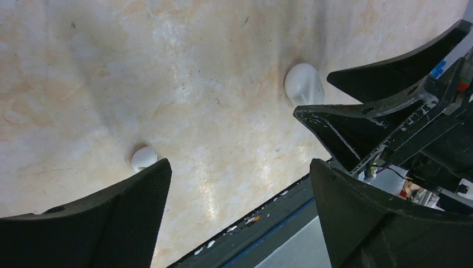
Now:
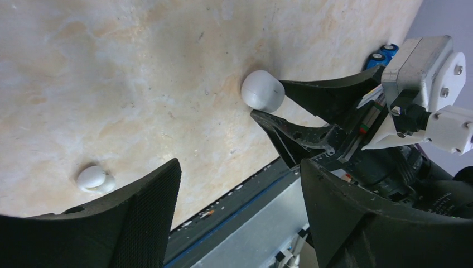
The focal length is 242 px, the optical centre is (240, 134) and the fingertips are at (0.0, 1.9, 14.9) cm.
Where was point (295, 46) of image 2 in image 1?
[337, 38]
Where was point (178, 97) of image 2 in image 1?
[225, 83]
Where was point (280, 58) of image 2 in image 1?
[323, 50]
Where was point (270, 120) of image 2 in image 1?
[323, 108]
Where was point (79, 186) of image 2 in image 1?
[133, 167]
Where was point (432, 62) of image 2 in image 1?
out of view
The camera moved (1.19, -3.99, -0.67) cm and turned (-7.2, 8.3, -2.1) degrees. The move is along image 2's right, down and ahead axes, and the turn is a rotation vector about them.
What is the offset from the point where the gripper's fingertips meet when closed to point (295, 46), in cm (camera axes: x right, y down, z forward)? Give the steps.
In image 1: (337, 38)
Lens distortion: small
With the camera's turn undone = (337, 38) rotated by (7.2, -8.3, 2.1) degrees = (307, 10)
Disparity in y = 10 - 46 = -36 px
Pixels from centre = 10 - 134 = -124 px
Depth = (focal length * move down - pixels from centre * move ahead) / disparity = (242 * (-3.99) - (-124) * (-0.67)) / (-36) = (-965.58 - 83.08) / (-36) = -1048.66 / (-36) = 29.1 cm
Right of the camera = (x - centre x) * depth / focal length = (295 - 240) * 29.1 / 242 = 6.6 cm
Down from the camera = (y - centre y) * depth / focal length = (46 - 134) * 29.1 / 242 = -10.6 cm
Offset = (right, down, depth) - fingertips = (6.6, -10.6, 29.1) - (0.0, 1.9, 14.9) = (6.6, -12.5, 14.2) cm
If I closed now, would that point be between the fingertips? no
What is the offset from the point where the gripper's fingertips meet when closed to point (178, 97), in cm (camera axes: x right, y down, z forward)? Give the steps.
In image 1: (225, 83)
Lens distortion: small
With the camera's turn undone = (225, 83) rotated by (7.2, -8.3, 2.1) degrees = (191, 48)
Disparity in y = 48 - 97 = -49 px
Pixels from centre = 48 - 134 = -86 px
Depth = (focal length * move down - pixels from centre * move ahead) / disparity = (242 * (-3.99) - (-86) * (-0.67)) / (-49) = (-965.58 - 57.62) / (-49) = -1023.2 / (-49) = 20.9 cm
Right of the camera = (x - centre x) * depth / focal length = (178 - 240) * 20.9 / 242 = -5.4 cm
Down from the camera = (y - centre y) * depth / focal length = (97 - 134) * 20.9 / 242 = -3.2 cm
Offset = (right, down, depth) - fingertips = (-5.4, -3.2, 20.9) - (0.0, 1.9, 14.9) = (-5.4, -5.1, 6.0) cm
If I closed now, would that point be between the fingertips? no
